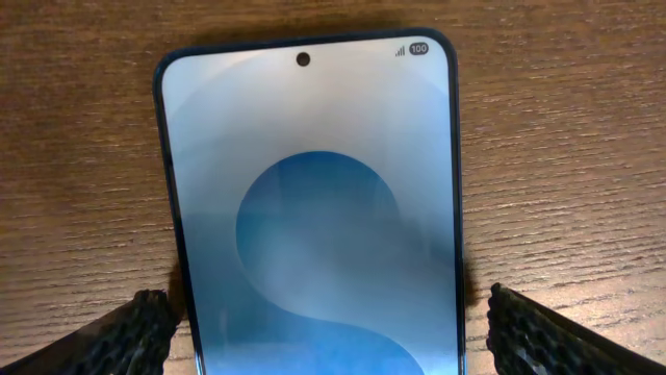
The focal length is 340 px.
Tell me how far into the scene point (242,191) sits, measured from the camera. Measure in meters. Approximately 0.088 m.
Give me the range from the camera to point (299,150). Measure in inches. Approximately 3.4 in.
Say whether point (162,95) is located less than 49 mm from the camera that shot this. Nope.
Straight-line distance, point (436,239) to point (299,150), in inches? Approximately 1.7 in.
